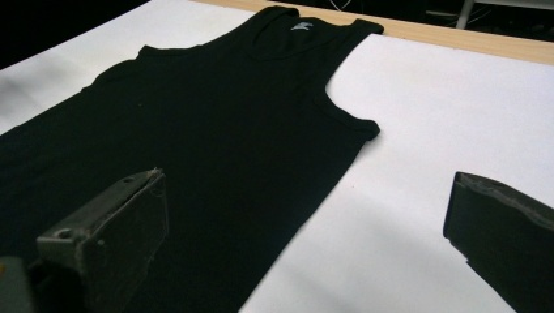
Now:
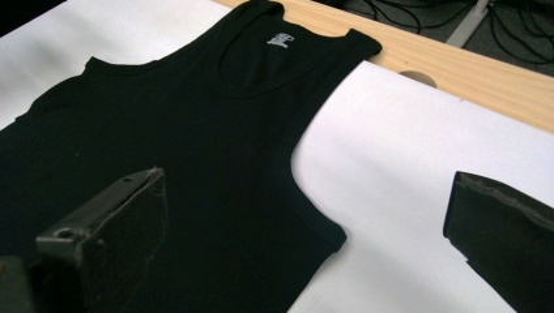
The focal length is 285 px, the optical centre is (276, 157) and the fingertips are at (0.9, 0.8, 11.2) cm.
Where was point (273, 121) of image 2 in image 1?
[306, 70]
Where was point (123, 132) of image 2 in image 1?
[178, 88]
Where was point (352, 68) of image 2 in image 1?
[364, 37]
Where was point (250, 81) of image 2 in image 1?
[281, 50]
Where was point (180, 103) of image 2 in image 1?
[225, 67]
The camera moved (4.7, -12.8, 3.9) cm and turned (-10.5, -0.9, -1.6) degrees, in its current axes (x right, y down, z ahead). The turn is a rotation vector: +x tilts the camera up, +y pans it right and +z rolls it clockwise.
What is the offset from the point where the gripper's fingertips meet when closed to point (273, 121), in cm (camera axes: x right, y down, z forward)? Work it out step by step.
Same point in image 1: (306, 70)
Lens distortion: small
Corrected for the turn = (306, 70) rotated by (10.5, 0.9, 1.6) degrees = (316, 10)
Parallax in y = 10 - 121 = -111 px
Pixels from centre = 10 - 157 = -147 px
Depth = (focal length × move down - pixels from centre × move ahead) / parallax = (285 × (-12.8) - (-147) × 3.9) / (-111) = (-3648 - (-573.3)) / (-111) = -3074.7 / (-111) = 27.7 cm
Right of the camera = (x - centre x) × depth / focal length = (273 - 276) × 27.7 / 285 = -0.3 cm
Down from the camera = (y - centre y) × depth / focal length = (121 - 157) × 27.7 / 285 = -3.5 cm
Offset = (right, down, depth) - fingertips = (-0.3, -3.5, 27.7) - (0.9, 0.8, 11.2) = (-1.2, -4.3, 16.5) cm
Would the fingertips close on that exact spot? no
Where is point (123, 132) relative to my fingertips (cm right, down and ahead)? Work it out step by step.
Same point in image 1: (178, 88)
Lens distortion: small
Corrected for the turn = (178, 88) rotated by (10.5, 0.9, 1.6) degrees = (180, 27)
Parallax in y = 27 - 132 = -105 px
Pixels from centre = 27 - 157 = -130 px
Depth = (focal length × move down - pixels from centre × move ahead) / parallax = (285 × (-12.8) - (-130) × 3.9) / (-105) = (-3648 - (-507)) / (-105) = -3141 / (-105) = 29.9 cm
Right of the camera ≈ -16.2 cm
Down from the camera ≈ -2.7 cm
Offset = (right, down, depth) - fingertips = (-16.2, -2.7, 29.9) - (0.9, 0.8, 11.2) = (-17.1, -3.5, 18.7) cm
Would the fingertips close on that exact spot? no
